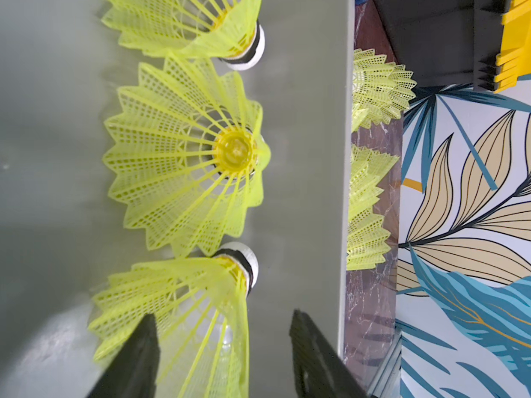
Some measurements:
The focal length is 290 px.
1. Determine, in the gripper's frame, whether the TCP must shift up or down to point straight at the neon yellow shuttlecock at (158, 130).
Shift up.
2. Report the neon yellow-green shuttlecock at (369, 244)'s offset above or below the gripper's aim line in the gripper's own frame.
Move 64 mm down.
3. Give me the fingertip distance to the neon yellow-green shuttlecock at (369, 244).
Distance is 167 mm.
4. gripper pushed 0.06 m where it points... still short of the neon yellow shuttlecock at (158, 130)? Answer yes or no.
no
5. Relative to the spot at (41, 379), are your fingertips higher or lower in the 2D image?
The fingertips are higher in the 2D image.
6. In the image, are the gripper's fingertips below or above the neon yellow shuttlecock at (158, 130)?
The gripper's fingertips appear below the neon yellow shuttlecock at (158, 130) in the image.
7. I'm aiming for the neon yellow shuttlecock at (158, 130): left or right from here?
I'd say left.
